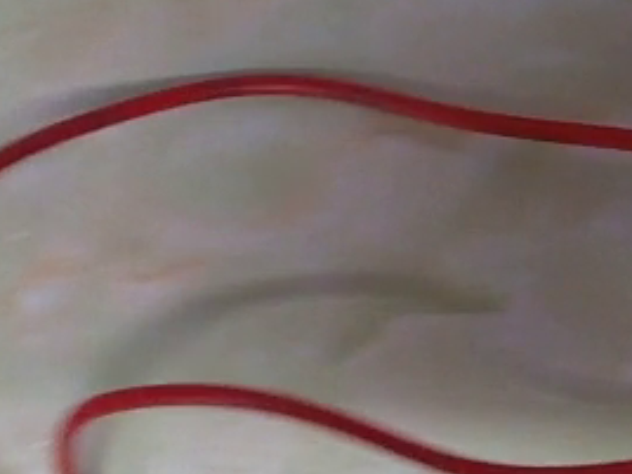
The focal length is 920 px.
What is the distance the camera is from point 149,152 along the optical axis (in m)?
0.154

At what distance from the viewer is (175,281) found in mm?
154

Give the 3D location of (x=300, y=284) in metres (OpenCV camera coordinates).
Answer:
(-0.002, 0.008, 0.150)

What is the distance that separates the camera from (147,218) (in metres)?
0.155

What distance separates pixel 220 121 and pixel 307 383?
4.5 cm

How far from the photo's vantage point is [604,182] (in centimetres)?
14.0

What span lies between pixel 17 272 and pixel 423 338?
69mm

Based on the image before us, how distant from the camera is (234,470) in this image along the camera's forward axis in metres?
0.154

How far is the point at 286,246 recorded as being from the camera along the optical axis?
0.494 feet

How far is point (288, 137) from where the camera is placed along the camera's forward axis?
150 mm

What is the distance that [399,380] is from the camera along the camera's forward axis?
0.148 m

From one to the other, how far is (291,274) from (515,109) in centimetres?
4.4

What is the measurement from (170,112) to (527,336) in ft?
0.222

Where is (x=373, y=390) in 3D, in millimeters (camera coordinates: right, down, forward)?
(10, 25, 149)

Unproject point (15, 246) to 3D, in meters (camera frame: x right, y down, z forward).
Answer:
(-0.050, 0.002, 0.159)

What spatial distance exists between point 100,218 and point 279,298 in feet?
0.107

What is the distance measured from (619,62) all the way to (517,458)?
64 mm

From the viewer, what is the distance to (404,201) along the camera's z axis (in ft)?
0.481
